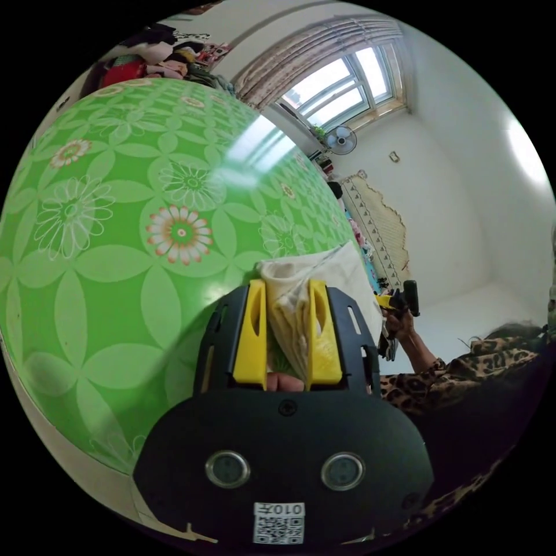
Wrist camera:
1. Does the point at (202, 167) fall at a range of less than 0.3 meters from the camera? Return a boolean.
true
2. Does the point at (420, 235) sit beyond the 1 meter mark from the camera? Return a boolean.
true
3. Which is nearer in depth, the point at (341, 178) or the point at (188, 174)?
the point at (188, 174)
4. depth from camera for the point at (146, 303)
0.09 meters
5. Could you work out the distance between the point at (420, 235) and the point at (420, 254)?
0.32 meters
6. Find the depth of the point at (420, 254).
2.09 meters
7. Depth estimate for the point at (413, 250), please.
2.14 meters
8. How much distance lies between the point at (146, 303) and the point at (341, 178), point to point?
3.31 meters
